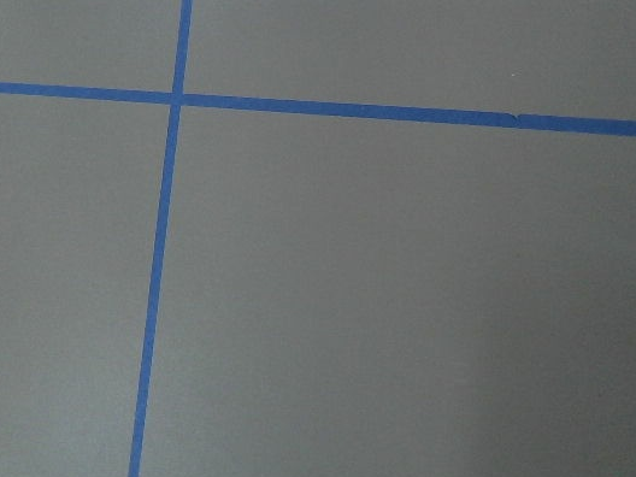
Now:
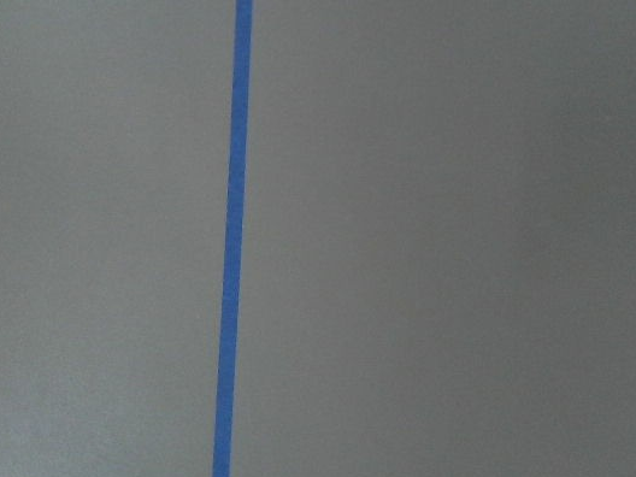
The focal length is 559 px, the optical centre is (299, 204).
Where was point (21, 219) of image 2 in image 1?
[24, 341]
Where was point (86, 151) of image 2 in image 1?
[63, 301]
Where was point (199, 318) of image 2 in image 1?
[124, 427]
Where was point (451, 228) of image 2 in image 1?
[287, 393]
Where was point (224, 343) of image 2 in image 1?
[138, 447]
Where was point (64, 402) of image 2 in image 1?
[43, 466]
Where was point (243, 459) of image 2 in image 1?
out of view
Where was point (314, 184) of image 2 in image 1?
[200, 347]
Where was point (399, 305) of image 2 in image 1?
[249, 442]
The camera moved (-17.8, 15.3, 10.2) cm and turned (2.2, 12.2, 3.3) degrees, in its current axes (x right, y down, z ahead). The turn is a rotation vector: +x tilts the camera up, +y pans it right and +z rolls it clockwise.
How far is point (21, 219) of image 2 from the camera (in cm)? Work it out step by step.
Same point in image 1: (24, 341)
Lens distortion: small
Corrected for the turn = (24, 341) rotated by (-2.2, -12.2, -3.3) degrees = (-138, 408)
Shift in y = 408 - 219 = 189 px
Pixels from centre = 408 - 204 = 204 px
Depth = (focal length * move down - pixels from centre * move ahead) / shift = (559 * 15.3 - 204 * 10.2) / 189 = (8552.7 - 2080.8) / 189 = 6471.9 / 189 = 34.2 cm
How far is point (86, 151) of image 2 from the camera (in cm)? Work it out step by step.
Same point in image 1: (63, 301)
Lens distortion: small
Corrected for the turn = (63, 301) rotated by (-2.2, -12.2, -3.3) degrees = (-89, 356)
Shift in y = 356 - 151 = 205 px
Pixels from centre = 356 - 204 = 152 px
Depth = (focal length * move down - pixels from centre * move ahead) / shift = (559 * 15.3 - 152 * 10.2) / 205 = (8552.7 - 1550.4) / 205 = 7002.3 / 205 = 34.2 cm
